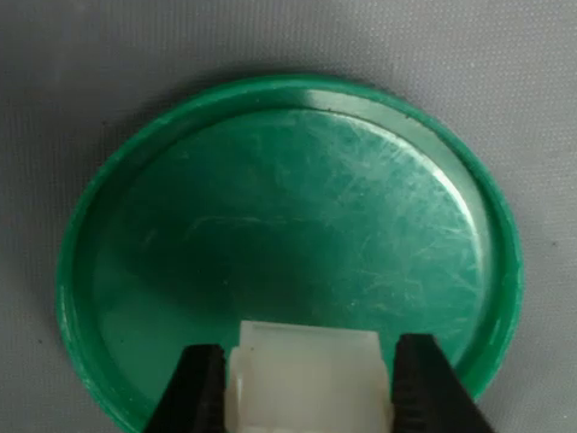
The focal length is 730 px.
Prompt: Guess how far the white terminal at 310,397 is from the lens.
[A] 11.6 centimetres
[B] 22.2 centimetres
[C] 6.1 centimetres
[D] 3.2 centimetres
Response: A

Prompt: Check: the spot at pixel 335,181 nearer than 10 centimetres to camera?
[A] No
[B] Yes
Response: A

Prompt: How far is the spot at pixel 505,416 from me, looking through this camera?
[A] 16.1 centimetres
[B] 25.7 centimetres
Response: A

